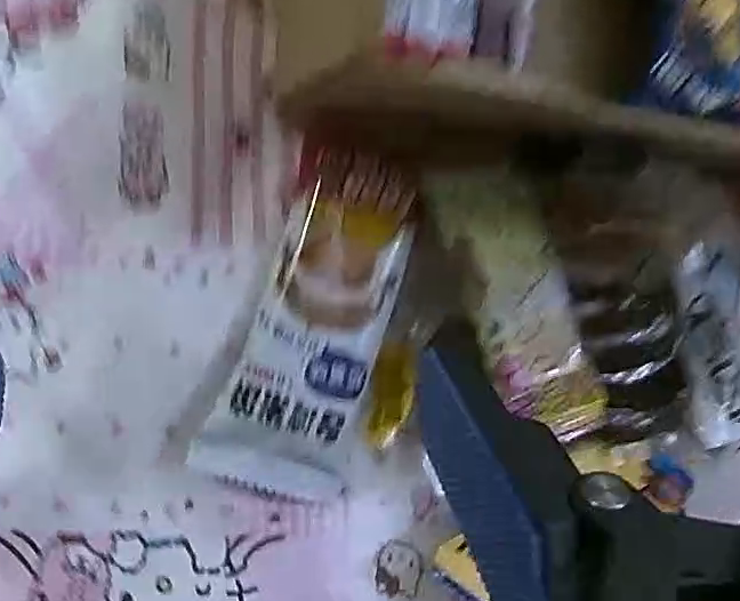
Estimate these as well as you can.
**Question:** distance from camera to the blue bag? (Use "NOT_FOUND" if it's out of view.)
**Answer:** 21.6 centimetres

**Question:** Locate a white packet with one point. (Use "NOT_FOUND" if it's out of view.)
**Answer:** <312, 346>

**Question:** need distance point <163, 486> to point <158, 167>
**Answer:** 9.1 centimetres

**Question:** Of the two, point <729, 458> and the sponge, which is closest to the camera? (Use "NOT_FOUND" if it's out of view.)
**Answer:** NOT_FOUND

